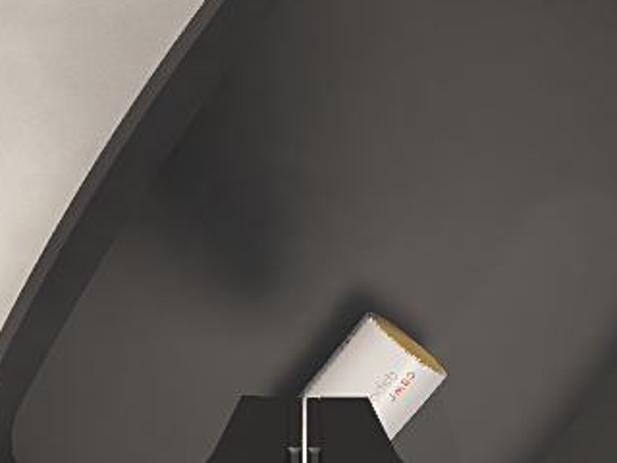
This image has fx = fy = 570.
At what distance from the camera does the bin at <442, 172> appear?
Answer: 147 mm
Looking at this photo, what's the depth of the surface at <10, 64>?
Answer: 139 mm
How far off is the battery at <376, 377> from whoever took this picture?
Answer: 129 mm
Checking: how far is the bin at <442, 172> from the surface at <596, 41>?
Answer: 63 mm
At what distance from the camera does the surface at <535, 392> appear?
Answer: 160 mm
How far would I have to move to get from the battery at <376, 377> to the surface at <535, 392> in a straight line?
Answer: 63 mm
